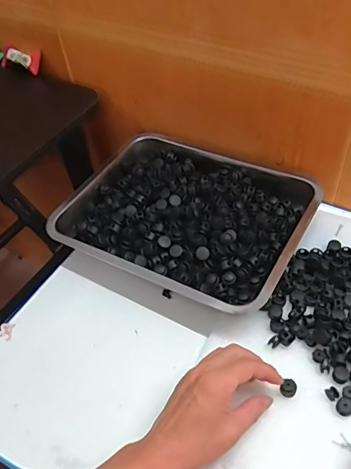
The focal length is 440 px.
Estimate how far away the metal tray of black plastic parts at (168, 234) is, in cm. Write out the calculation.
Opposite edges: (61, 204), (285, 270)
True size ≈ 31.9 cm
Apparent size = √((285 − 61)² + (270 − 204)²) = 234 px
Distance from the camera = focal length × true size ÷ apparent size = 440 × 31.9 ÷ 234 = 60.0 cm
